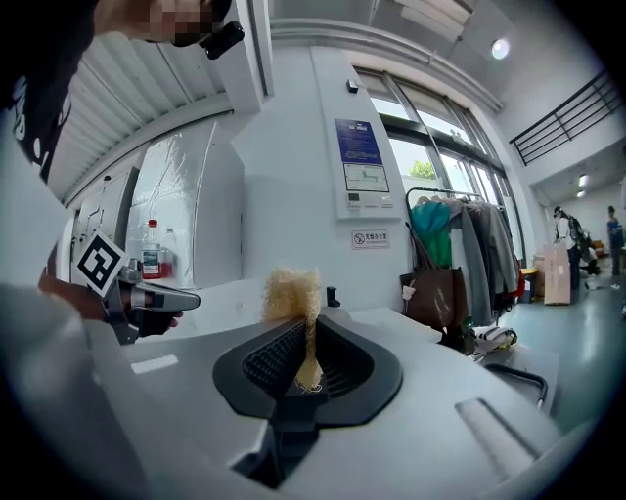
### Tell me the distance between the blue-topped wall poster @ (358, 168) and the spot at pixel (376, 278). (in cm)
approx 70.9 cm

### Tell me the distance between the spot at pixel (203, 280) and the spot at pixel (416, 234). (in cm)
approx 105.9 cm

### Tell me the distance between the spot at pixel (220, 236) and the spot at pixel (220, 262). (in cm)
approx 10.4 cm

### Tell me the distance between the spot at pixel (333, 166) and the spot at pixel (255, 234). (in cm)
approx 63.9 cm

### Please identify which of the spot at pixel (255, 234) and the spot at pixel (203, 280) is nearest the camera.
The spot at pixel (203, 280) is closest.

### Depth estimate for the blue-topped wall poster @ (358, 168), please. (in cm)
Its depth is about 87.8 cm.

